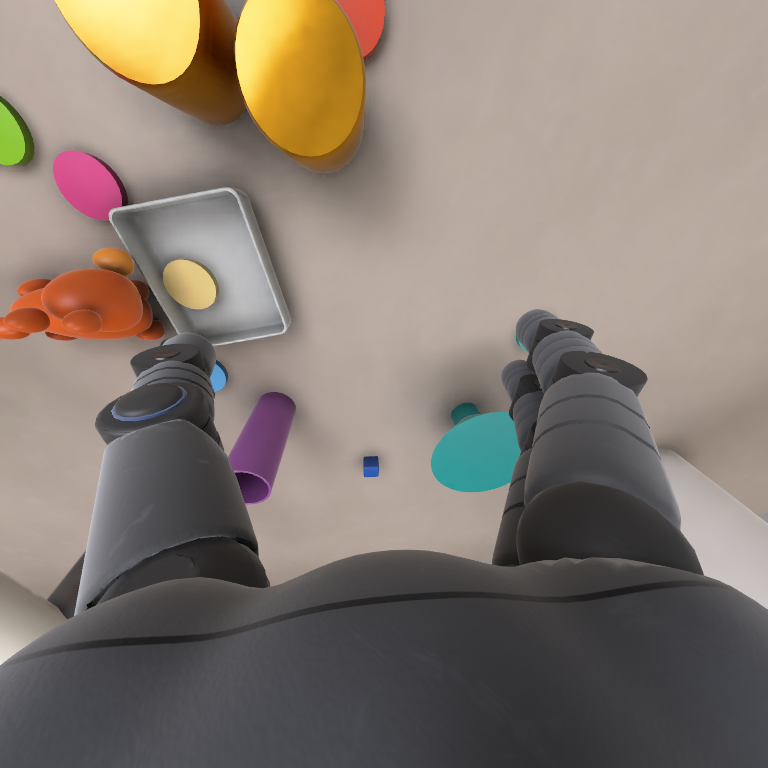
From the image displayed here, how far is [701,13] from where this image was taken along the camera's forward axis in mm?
229

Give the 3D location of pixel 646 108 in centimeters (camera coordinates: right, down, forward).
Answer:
(24.6, -25.8, 25.8)

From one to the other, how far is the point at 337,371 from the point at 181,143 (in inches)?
10.51

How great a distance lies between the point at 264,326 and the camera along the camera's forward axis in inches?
13.26

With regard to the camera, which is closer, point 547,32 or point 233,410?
point 547,32

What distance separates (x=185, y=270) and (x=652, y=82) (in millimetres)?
478

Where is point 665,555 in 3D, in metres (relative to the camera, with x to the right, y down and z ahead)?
(0.038, 0.023, 0.038)

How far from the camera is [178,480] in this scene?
61 millimetres

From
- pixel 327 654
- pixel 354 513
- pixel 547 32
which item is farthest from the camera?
pixel 354 513

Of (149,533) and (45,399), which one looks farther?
(45,399)

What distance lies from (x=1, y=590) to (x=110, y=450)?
0.284 meters

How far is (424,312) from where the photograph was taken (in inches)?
13.68

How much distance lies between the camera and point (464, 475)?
38.4 centimetres

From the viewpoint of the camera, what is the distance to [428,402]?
0.424 m

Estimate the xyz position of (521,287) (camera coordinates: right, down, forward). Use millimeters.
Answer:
(169, -119, 340)

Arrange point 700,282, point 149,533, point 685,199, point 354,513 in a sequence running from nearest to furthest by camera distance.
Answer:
point 149,533
point 685,199
point 700,282
point 354,513

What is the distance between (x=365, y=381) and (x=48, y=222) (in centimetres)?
36.1

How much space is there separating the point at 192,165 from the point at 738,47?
49.6 centimetres

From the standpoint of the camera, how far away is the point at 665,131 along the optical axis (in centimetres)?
26.9

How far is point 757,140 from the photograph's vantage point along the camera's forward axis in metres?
0.278

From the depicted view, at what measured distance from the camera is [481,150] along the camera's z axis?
26.6 centimetres

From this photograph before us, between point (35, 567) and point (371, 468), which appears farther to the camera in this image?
point (35, 567)
